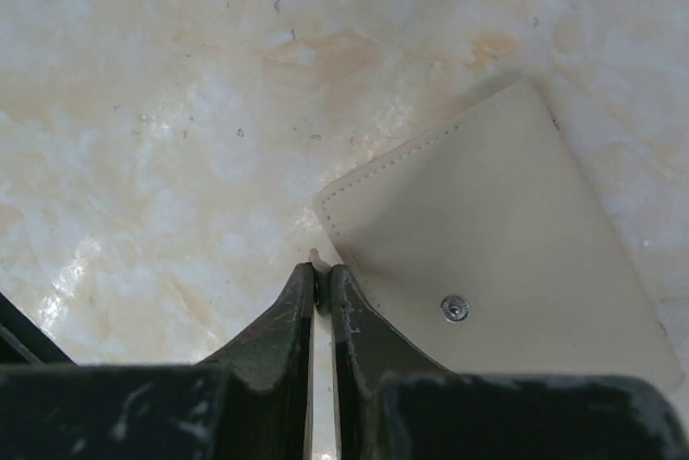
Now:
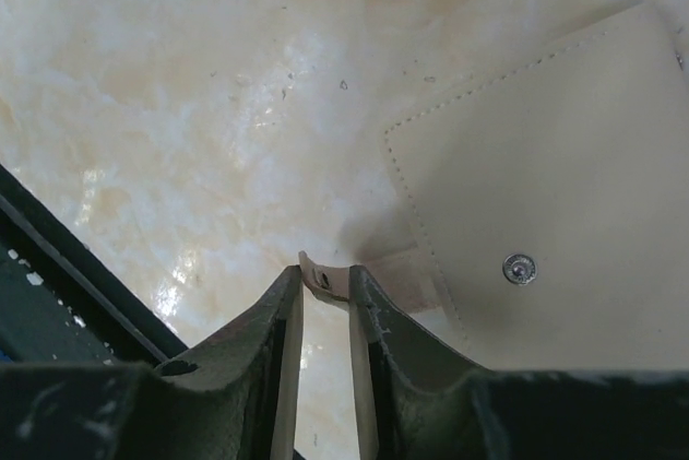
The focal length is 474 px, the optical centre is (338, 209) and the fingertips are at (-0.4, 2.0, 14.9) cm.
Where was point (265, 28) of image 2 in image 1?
[170, 72]
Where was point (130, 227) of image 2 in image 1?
[21, 245]
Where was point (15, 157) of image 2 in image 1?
out of view
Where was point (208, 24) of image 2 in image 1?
[113, 59]
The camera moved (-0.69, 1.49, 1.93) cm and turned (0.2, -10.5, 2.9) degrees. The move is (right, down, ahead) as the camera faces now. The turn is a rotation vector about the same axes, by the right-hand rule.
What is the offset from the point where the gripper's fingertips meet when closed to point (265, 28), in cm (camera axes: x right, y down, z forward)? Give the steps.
Same point in image 1: (170, 72)
Lens distortion: small
Without the rotation = (170, 72) rotated by (-0.2, 10.5, -2.9) degrees = (257, 86)
Shift in y = 86 − 28 = 58 px
Pixels from centre = 86 − 209 = -123 px
Depth = (focal length × move down − pixels from centre × move ahead) / shift = (474 × 1.49 − (-123) × 1.93) / 58 = (706.26 − (-237.39)) / 58 = 943.65 / 58 = 16.3 cm
Right of the camera = (x − centre x) × depth / focal length = (265 − 338) × 16.3 / 474 = -2.5 cm
Down from the camera = (y − centre y) × depth / focal length = (28 − 209) × 16.3 / 474 = -6.2 cm
Offset = (right, down, depth) − fingertips = (-2.5, -6.2, 16.3) − (-0.4, 2.0, 14.9) = (-2.1, -8.2, 1.4) cm
Between the fingers? no
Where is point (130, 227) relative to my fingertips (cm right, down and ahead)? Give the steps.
Same point in image 1: (21, 245)
Lens distortion: small
Without the rotation = (21, 245) rotated by (-0.2, 10.5, -2.9) degrees = (136, 256)
Shift in y = 256 − 227 = 29 px
Pixels from centre = 256 − 209 = 47 px
Depth = (focal length × move down − pixels from centre × move ahead) / shift = (474 × 1.49 − 47 × 1.93) / 29 = (706.26 − 90.71) / 29 = 615.55 / 29 = 21.2 cm
Right of the camera = (x − centre x) × depth / focal length = (130 − 338) × 21.2 / 474 = -9.3 cm
Down from the camera = (y − centre y) × depth / focal length = (227 − 209) × 21.2 / 474 = 0.8 cm
Offset = (right, down, depth) − fingertips = (-9.3, 0.8, 21.2) − (-0.4, 2.0, 14.9) = (-8.9, -1.2, 6.3) cm
Between the fingers? no
